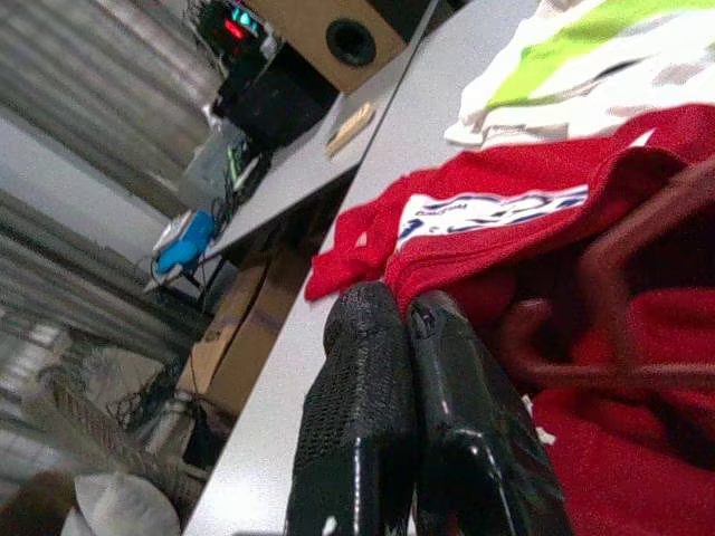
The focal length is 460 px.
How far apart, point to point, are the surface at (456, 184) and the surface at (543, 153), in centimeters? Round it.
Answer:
7 cm
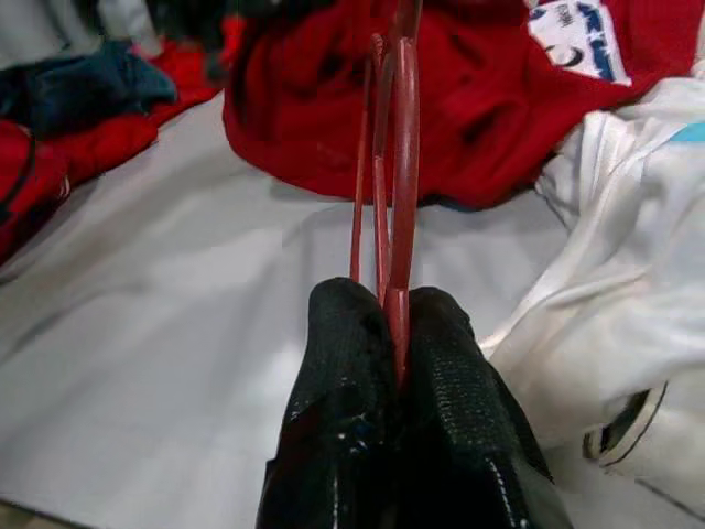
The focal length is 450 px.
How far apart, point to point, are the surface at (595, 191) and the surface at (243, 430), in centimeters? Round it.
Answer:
19 cm
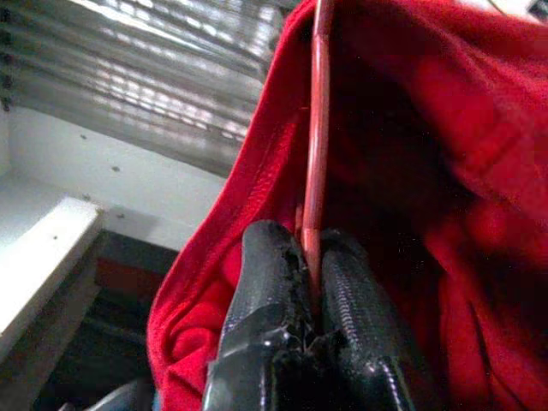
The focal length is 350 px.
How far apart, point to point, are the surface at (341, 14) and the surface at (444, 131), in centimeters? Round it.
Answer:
5 cm
